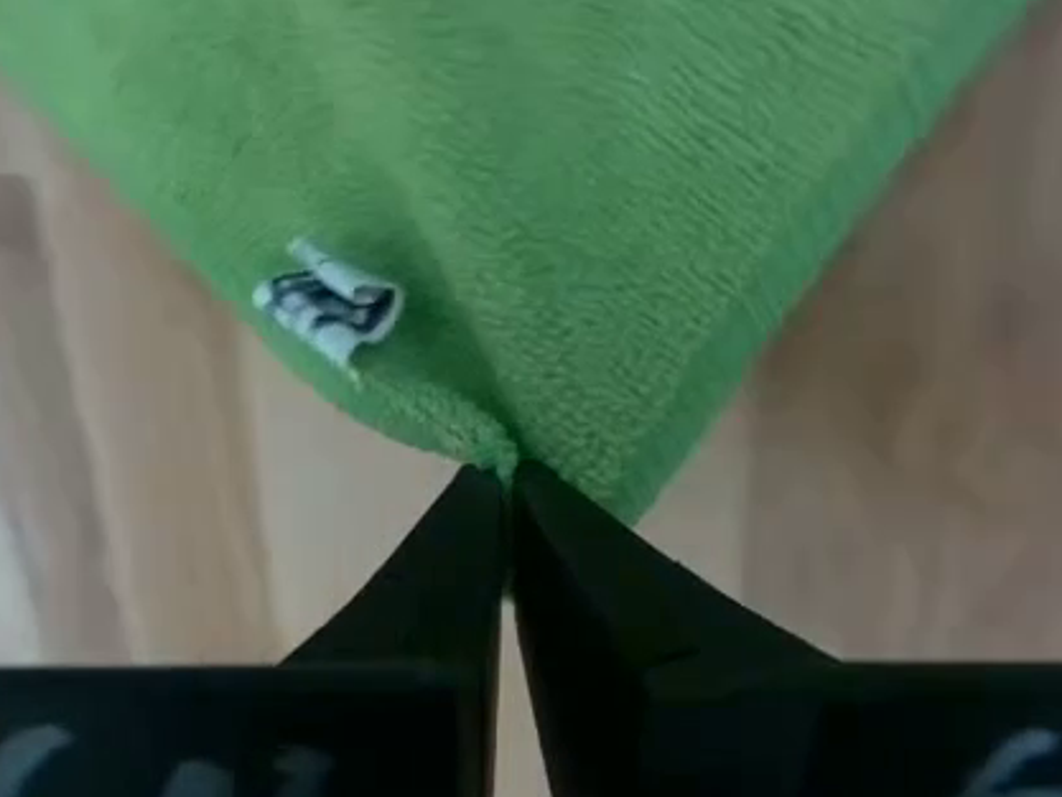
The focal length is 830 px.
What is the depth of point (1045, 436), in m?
0.10
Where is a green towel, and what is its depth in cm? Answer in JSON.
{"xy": [571, 100], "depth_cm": 11.1}
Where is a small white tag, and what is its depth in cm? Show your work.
Pixel: (339, 304)
Endpoints: (302, 337), (354, 267)
Size in pixels = √((354 − 302)² + (337 − 267)²) = 87 px
Physical size ≈ 1.4 cm
Distance = focal length × physical size / size in pixels = 830 × 1.4 / 87 = 13.4 cm
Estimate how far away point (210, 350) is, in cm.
15.3
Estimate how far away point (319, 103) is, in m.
0.12
